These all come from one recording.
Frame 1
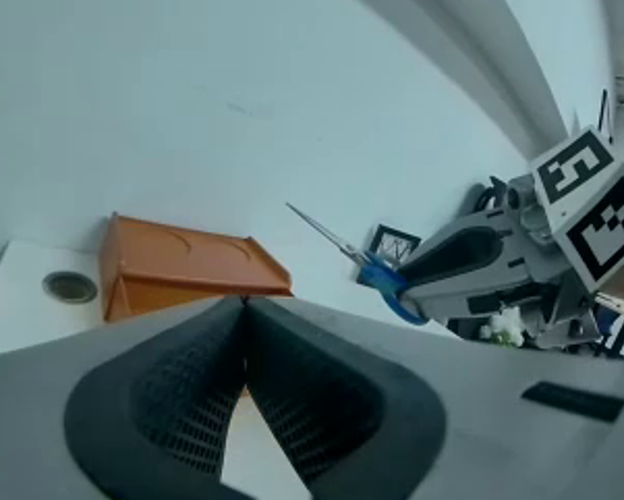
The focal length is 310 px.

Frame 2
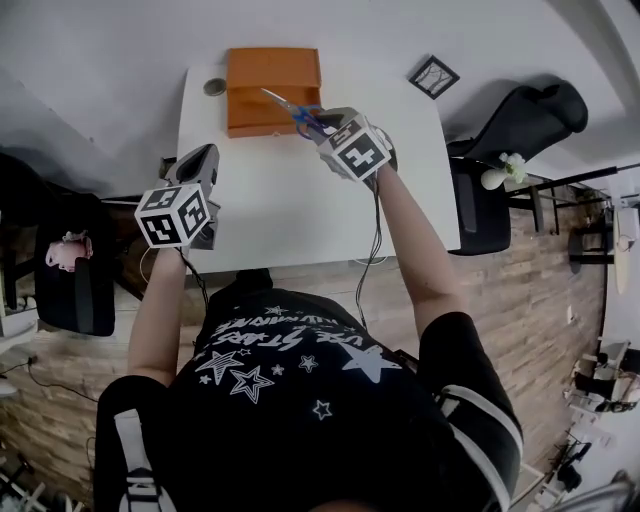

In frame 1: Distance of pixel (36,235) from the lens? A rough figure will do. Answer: About 368 mm from the camera.
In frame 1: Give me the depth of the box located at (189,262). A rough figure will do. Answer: Its depth is about 425 mm.
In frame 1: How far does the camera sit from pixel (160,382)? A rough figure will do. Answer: Roughly 70 mm from the viewpoint.
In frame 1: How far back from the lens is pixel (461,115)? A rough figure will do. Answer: Its depth is about 906 mm.
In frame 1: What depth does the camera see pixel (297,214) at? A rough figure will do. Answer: 656 mm, roughly.
